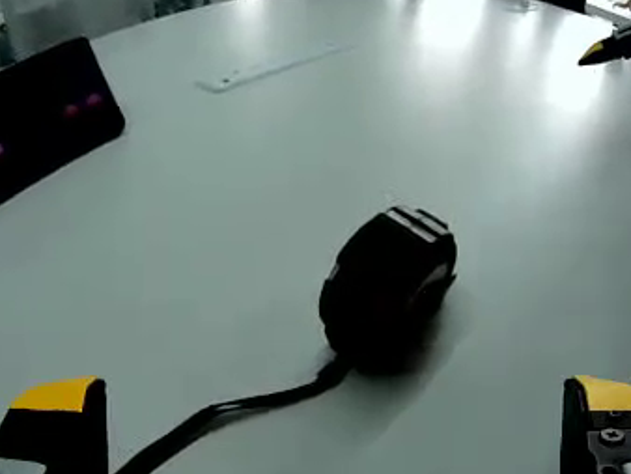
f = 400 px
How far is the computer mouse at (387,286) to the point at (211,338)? 0.13 meters.
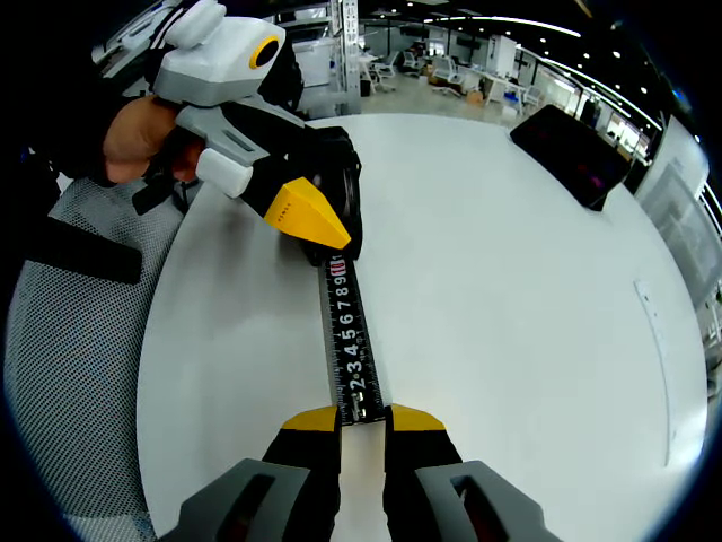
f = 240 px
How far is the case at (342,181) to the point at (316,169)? 0.02 meters.
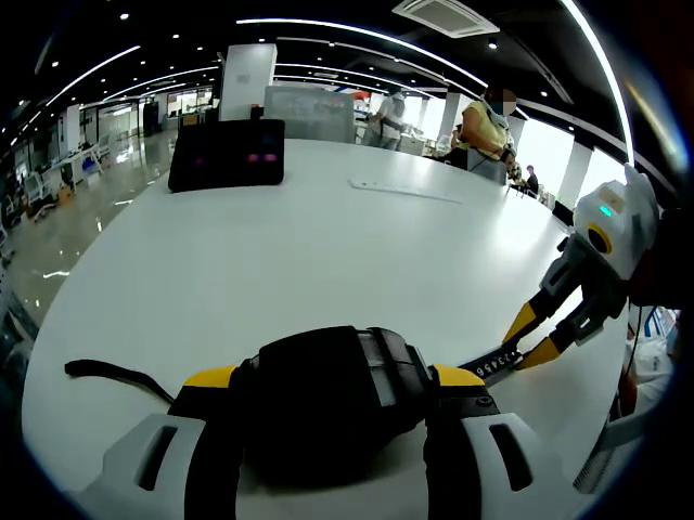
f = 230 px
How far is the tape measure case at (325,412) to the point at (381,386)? 0.02 meters.
